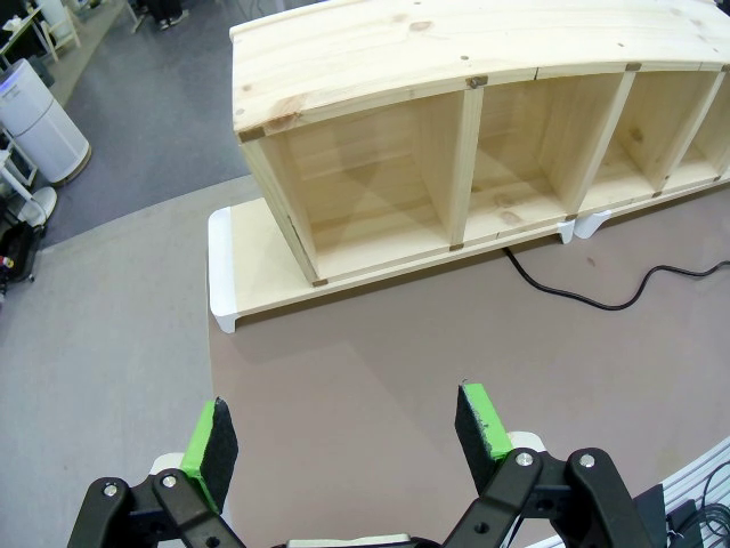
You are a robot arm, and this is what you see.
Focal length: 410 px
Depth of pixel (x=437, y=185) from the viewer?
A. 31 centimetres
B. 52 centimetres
B.
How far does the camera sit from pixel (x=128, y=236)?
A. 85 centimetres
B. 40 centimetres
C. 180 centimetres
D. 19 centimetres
C.
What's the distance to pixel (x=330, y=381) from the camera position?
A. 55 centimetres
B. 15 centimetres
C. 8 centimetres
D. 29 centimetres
A.
